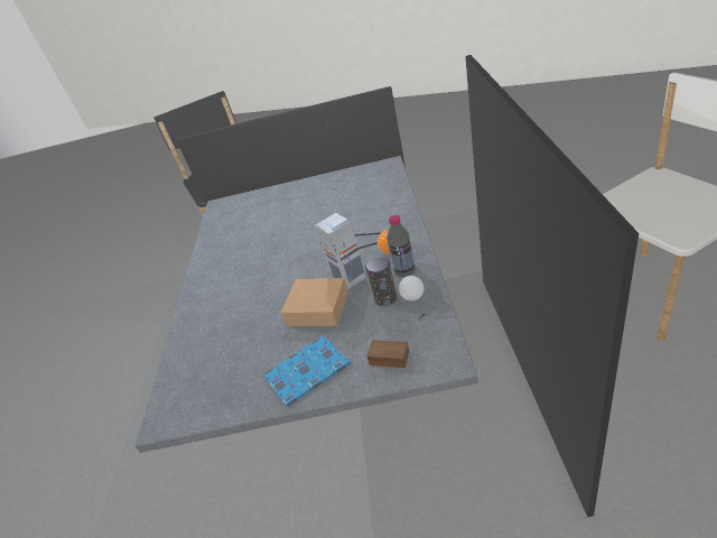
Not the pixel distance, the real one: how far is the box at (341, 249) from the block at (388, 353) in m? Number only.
0.33
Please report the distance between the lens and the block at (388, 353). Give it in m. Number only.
1.19
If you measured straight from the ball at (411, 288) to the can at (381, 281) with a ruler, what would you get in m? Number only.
0.08
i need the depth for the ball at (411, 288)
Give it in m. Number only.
1.31
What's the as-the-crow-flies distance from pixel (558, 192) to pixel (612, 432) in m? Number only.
1.02
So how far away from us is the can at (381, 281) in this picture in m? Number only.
1.30
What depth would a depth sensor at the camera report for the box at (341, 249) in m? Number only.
1.37
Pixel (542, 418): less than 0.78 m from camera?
No.
